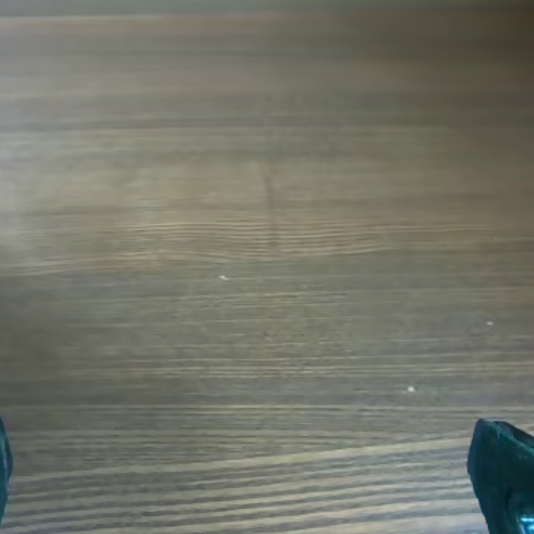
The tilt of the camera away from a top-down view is 41°.
